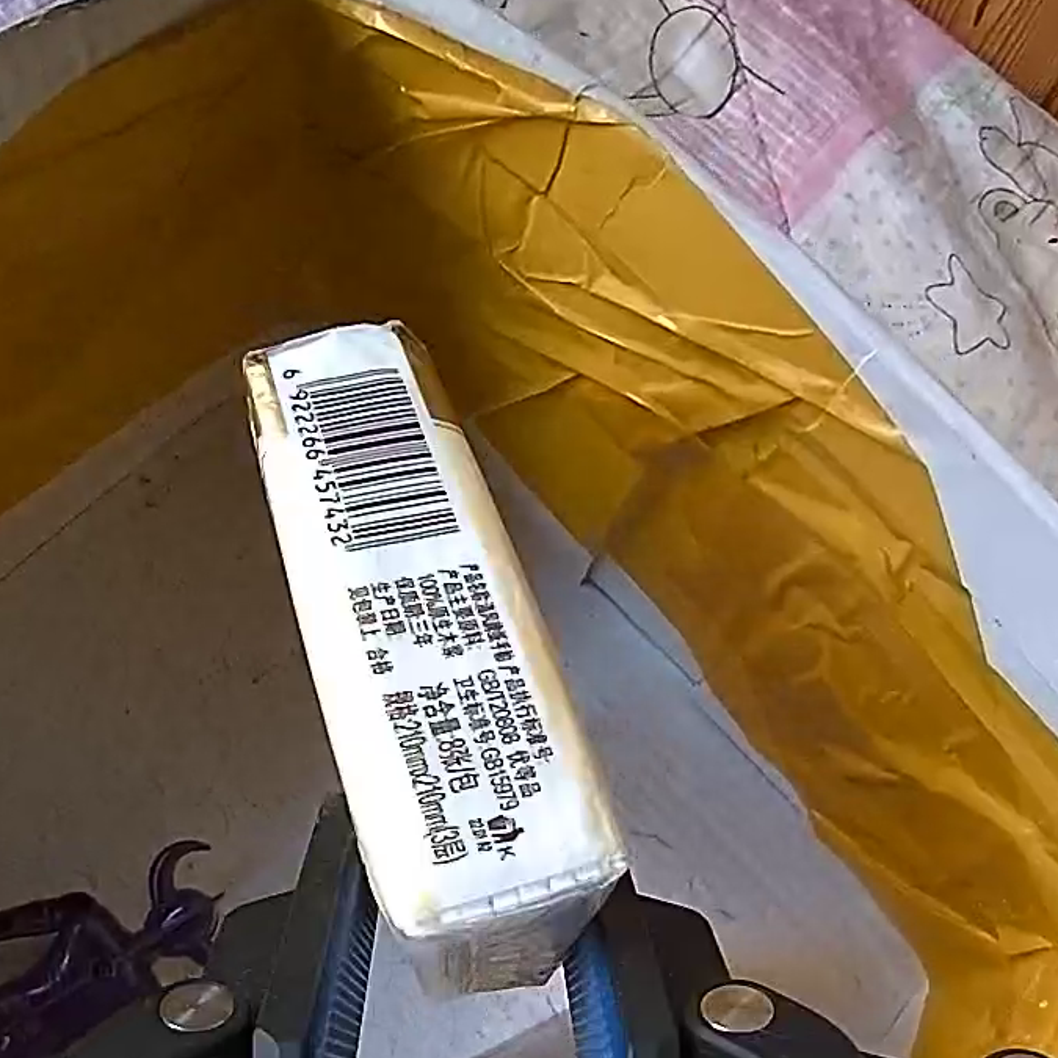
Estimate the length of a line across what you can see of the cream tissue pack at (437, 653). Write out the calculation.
Real size ~ 2.4 cm
Opposite edges: (316, 693), (541, 620)
Size in pixels = sqrt((541 - 316)**2 + (693 - 620)**2) = 237 px
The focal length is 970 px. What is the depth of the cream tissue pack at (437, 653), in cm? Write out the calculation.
Depth = focal length * real size / size in pixels = 970 * 2.4 / 237 = 9.8 cm
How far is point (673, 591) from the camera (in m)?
0.185
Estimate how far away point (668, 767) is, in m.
0.204
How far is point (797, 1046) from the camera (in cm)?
7.3
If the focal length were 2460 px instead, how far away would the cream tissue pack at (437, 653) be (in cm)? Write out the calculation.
Depth = focal length * real size / size in pixels = 2460 * 2.4 / 237 = 24.9 cm
